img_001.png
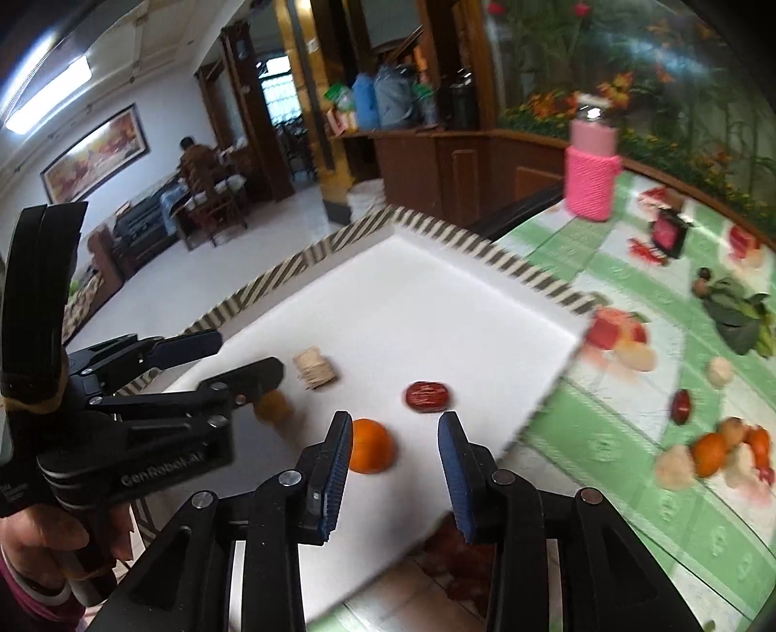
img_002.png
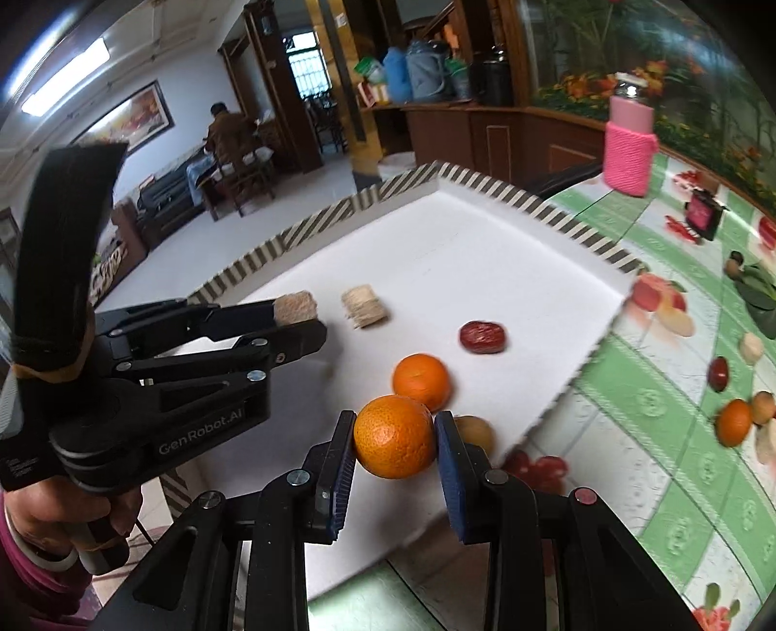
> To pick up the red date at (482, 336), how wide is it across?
20 millimetres
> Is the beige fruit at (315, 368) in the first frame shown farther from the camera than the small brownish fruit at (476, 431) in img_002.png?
yes
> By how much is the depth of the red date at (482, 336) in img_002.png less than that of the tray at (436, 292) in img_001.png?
84 millimetres
